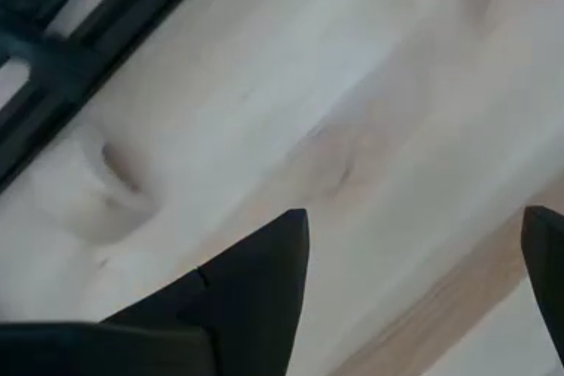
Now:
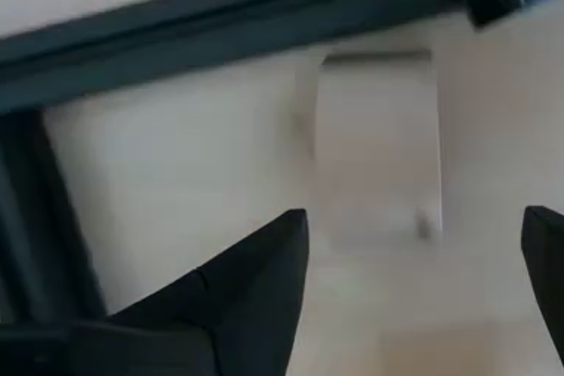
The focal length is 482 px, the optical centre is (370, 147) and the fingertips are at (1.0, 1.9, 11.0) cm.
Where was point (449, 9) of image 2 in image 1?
[78, 108]
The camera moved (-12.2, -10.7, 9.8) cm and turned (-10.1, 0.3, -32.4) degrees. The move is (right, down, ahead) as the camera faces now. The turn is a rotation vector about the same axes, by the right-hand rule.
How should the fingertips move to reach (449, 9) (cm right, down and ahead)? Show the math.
In image 1: (78, 108)
Lens distortion: small
With the camera's turn undone = (78, 108) rotated by (10.1, -0.3, 32.4) degrees = (152, -139)
Disparity in x = 152 - 449 = -297 px
Pixels from centre = 152 - 370 = -218 px
Depth = (focal length * move right - pixels from centre * move ahead) / disparity = (482 * (-12.2) - (-218) * 9.8) / (-297) = (-5880.4 - (-2136.4)) / (-297) = -3744 / (-297) = 12.6 cm
Right of the camera = (x - centre x) * depth / focal length = (449 - 370) * 12.6 / 482 = 2.1 cm
Down from the camera = (y - centre y) * depth / focal length = (9 - 147) * 12.6 / 482 = -3.6 cm
Offset = (right, down, depth) - fingertips = (2.1, -3.6, 12.6) - (1.0, 1.9, 11.0) = (1.1, -5.5, 1.6) cm
Would the fingertips close on that exact spot? no
